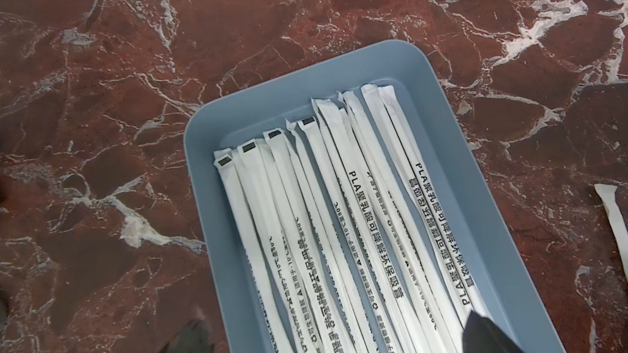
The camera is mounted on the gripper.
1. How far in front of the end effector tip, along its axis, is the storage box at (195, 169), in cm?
13.4
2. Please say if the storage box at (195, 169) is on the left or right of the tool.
left
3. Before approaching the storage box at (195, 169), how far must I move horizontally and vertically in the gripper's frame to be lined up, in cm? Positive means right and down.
(-9.9, 2.8)
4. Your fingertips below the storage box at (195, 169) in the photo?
yes
